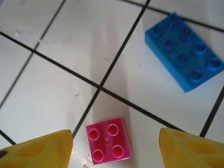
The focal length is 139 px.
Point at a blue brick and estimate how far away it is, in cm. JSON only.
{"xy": [183, 50], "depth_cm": 11.2}
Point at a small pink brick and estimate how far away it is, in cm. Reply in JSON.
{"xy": [108, 141], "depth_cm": 11.1}
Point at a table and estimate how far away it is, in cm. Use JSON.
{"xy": [52, 87], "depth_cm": 15.4}
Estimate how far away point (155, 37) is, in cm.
11.9
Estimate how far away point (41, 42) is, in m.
0.170
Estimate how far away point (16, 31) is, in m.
0.183
